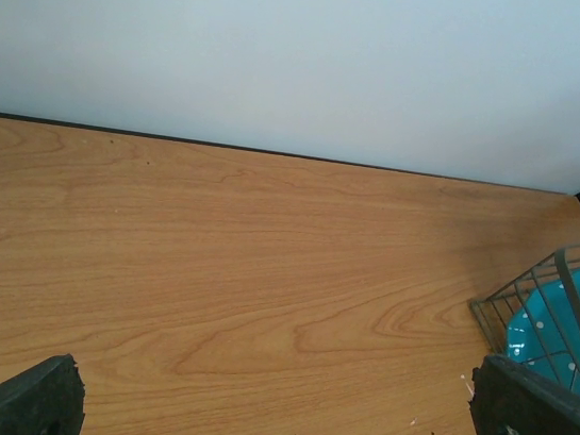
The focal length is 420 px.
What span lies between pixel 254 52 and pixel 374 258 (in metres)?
0.243

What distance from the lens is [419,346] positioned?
426 mm

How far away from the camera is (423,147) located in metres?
0.533

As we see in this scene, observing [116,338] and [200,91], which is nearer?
[116,338]

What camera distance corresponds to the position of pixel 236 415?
301 millimetres

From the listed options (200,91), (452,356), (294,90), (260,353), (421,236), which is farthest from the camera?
(421,236)

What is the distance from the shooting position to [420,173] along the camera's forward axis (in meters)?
0.595

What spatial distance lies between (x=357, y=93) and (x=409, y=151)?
0.152 metres

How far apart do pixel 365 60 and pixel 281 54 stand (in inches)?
3.10

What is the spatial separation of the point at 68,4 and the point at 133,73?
70mm

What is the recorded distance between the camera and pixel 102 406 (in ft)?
0.856

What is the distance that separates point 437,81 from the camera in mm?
424

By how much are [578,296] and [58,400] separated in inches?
17.06

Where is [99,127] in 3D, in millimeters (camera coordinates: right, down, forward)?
(-175, -83, 376)

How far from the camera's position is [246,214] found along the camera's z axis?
1.299 feet

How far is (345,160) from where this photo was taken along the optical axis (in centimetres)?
51.8

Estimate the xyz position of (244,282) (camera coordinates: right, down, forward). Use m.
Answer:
(-0.040, 0.056, 0.359)

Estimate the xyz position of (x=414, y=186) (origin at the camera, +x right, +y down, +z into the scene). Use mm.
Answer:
(163, -40, 555)

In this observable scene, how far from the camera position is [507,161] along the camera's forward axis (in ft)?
2.035

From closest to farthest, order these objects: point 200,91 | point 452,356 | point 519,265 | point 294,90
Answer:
point 200,91 → point 294,90 → point 452,356 → point 519,265

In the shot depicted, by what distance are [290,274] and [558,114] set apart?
405 mm

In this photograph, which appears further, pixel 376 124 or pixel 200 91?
pixel 376 124

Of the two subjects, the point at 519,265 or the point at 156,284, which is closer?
the point at 156,284
